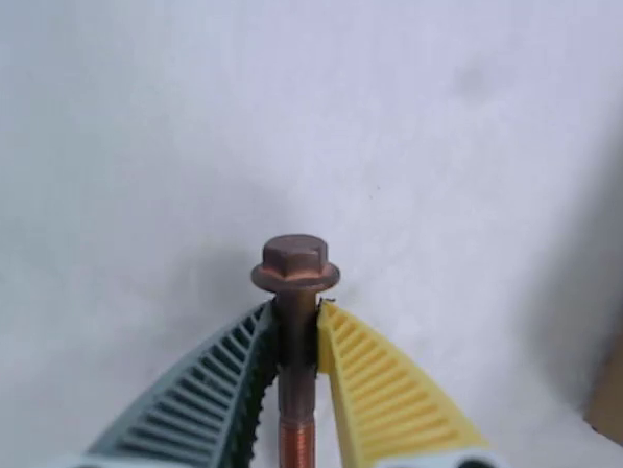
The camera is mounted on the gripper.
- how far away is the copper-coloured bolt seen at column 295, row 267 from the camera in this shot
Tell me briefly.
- The camera is 11.4 cm from the copper-coloured bolt seen at column 295, row 267.
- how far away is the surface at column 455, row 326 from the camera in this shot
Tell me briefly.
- The camera is 15.0 cm from the surface at column 455, row 326.
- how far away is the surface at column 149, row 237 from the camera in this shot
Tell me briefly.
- The camera is 14.4 cm from the surface at column 149, row 237.
